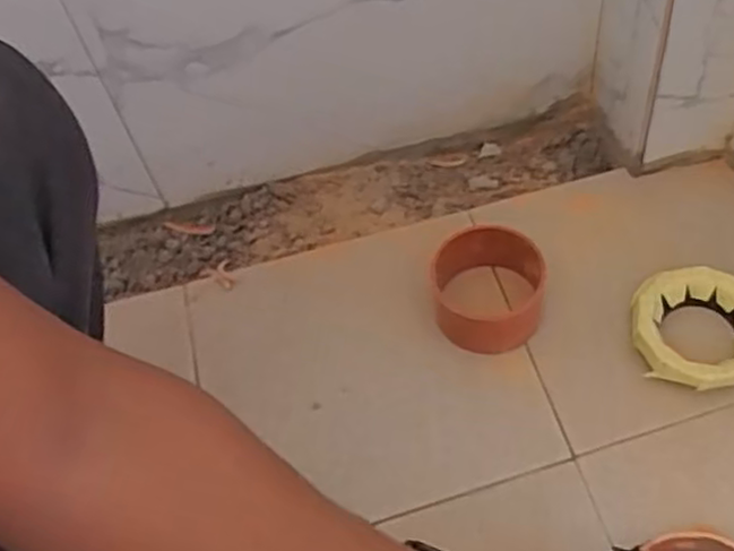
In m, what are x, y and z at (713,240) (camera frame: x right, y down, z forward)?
(0.338, -0.035, 0.724)

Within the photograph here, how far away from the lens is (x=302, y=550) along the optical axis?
41.0 cm

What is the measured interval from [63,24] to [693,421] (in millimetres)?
627

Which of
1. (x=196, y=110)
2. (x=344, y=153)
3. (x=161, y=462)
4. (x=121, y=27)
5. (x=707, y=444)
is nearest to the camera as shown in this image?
(x=161, y=462)

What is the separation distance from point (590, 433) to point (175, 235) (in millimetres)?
488

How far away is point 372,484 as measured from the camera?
663 millimetres

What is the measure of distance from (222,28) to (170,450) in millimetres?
461

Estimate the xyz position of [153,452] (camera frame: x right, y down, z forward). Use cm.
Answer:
(-9.3, 7.9, 36.4)

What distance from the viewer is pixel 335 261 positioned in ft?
2.661

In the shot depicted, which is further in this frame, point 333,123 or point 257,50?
point 333,123

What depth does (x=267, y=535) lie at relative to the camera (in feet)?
1.298

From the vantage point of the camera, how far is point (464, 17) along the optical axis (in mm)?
766

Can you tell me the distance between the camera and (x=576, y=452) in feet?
2.150

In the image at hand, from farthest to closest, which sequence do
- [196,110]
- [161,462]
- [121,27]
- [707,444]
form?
[196,110] → [121,27] → [707,444] → [161,462]

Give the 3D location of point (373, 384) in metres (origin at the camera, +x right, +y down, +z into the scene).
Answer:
(0.008, 0.098, 0.710)

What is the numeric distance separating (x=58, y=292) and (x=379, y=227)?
0.493m

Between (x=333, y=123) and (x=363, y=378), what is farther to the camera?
(x=333, y=123)

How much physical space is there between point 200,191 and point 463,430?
38.9cm

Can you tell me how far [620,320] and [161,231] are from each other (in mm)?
494

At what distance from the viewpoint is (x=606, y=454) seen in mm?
650

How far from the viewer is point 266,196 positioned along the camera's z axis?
2.874 ft

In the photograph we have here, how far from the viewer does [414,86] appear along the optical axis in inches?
32.55

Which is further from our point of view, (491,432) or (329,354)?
(329,354)
